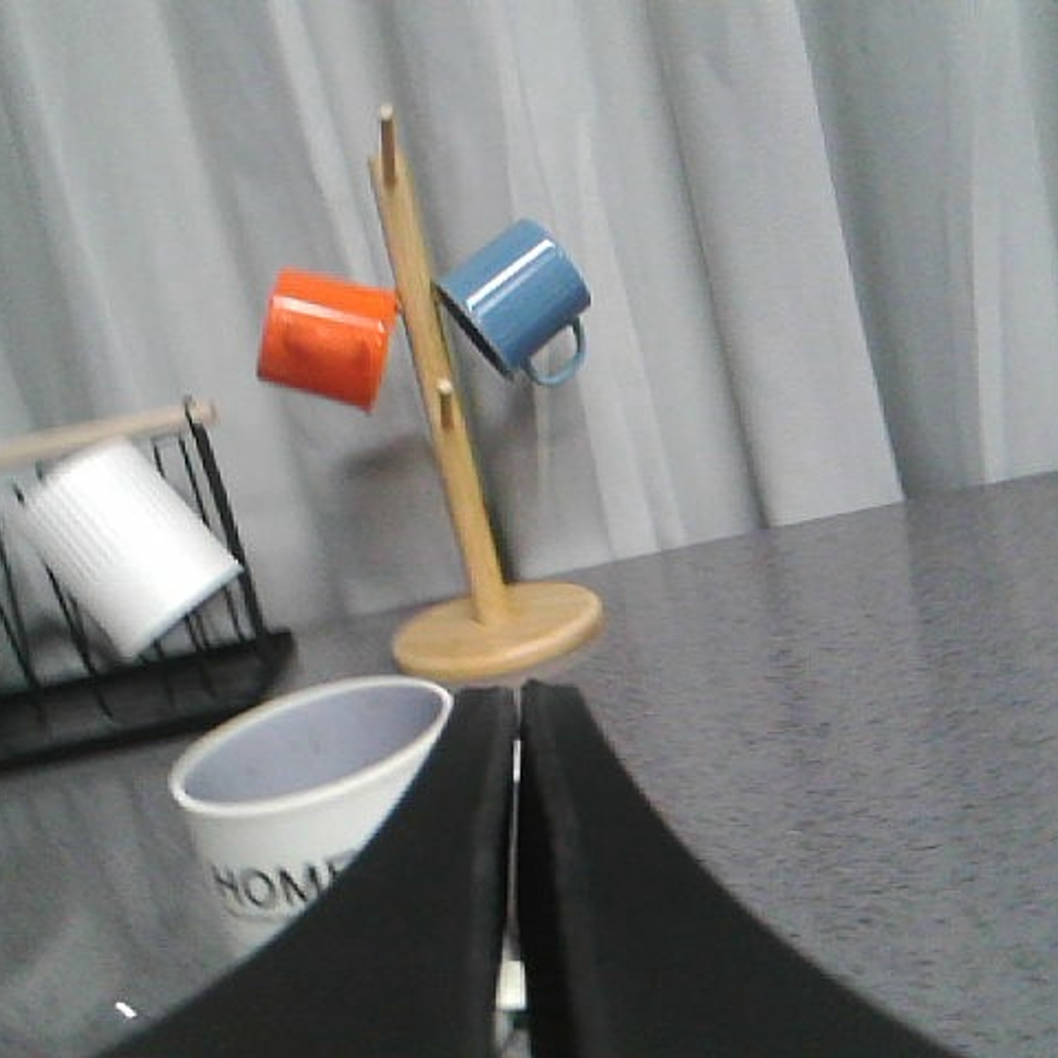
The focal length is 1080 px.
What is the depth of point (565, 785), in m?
0.088
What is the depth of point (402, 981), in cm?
6.3
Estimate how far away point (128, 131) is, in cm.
75.4
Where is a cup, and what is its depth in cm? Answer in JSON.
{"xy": [296, 810], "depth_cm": 28.0}
